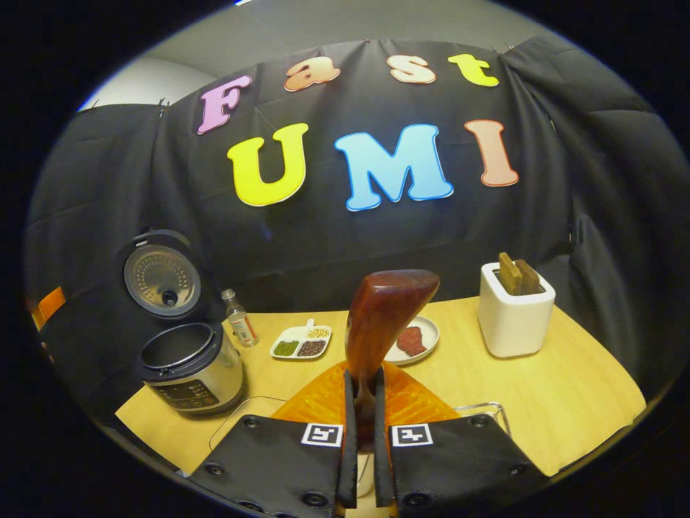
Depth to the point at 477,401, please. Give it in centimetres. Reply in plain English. Approximately 26.7 cm.
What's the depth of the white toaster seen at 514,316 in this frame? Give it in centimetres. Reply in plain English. About 30.7 cm from the camera.
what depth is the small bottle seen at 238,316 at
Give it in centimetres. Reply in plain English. I'd say 57.9 cm.
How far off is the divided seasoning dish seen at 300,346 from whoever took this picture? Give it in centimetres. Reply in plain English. I'd say 56.3 cm.
